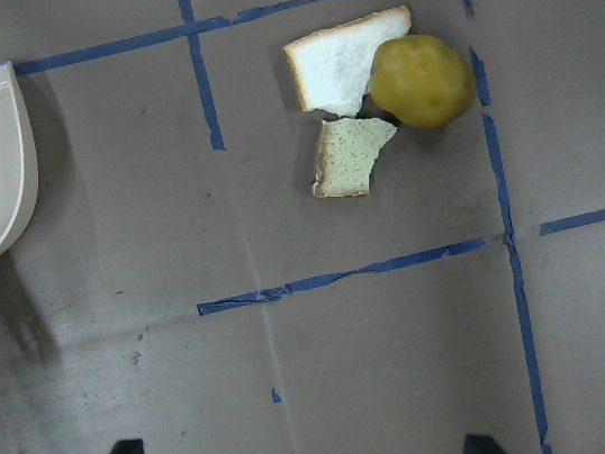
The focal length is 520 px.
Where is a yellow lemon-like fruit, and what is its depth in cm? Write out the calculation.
Location: (420, 81)
Edge pixels: (375, 52), (467, 110)
Apparent size = √((467 - 375)² + (110 - 52)²) = 109 px
True size ≈ 8.6 cm
Distance from the camera = focal length · true size / apparent size = 520 · 8.6 / 109 = 41.0 cm
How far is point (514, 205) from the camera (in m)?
0.470
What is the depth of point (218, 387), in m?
0.481
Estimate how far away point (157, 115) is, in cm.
45.3
